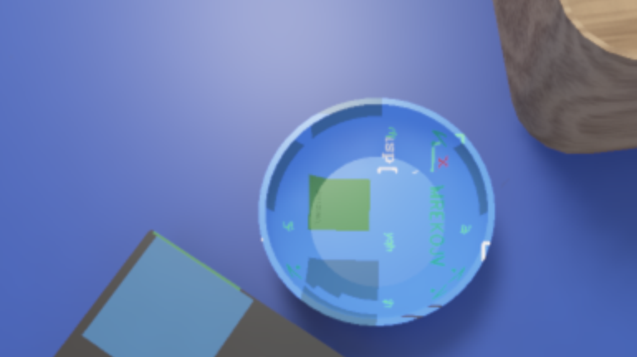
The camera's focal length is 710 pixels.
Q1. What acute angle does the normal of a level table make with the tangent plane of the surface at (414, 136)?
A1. 40 deg

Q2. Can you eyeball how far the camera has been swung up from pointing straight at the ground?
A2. 19 deg

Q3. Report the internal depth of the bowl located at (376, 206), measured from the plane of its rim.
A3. 2.0 centimetres

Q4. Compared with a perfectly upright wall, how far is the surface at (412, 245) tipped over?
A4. 90 deg

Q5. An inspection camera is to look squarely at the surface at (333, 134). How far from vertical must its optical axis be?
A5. 53 deg

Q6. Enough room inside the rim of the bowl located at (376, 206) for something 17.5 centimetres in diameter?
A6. no

